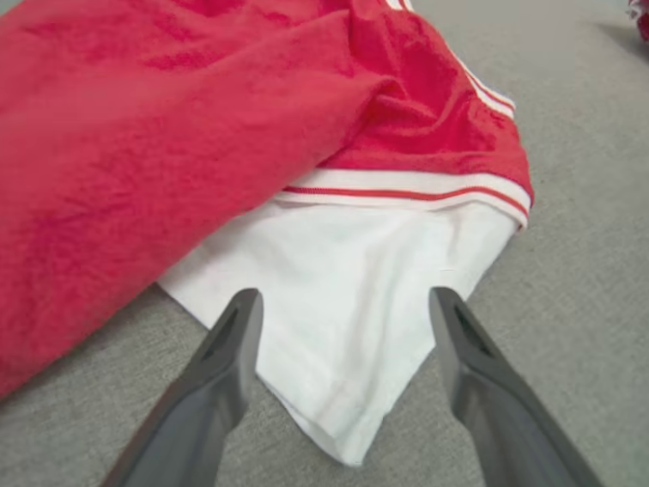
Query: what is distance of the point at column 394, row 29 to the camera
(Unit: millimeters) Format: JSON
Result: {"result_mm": 240}
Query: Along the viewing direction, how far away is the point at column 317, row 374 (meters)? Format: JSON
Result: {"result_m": 0.14}
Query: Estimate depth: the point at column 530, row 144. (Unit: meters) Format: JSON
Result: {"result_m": 0.24}
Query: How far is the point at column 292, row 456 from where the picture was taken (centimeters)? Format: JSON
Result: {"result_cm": 13}
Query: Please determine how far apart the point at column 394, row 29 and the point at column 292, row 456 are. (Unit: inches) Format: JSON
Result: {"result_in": 9}
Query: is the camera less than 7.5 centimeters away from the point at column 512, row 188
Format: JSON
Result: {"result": false}
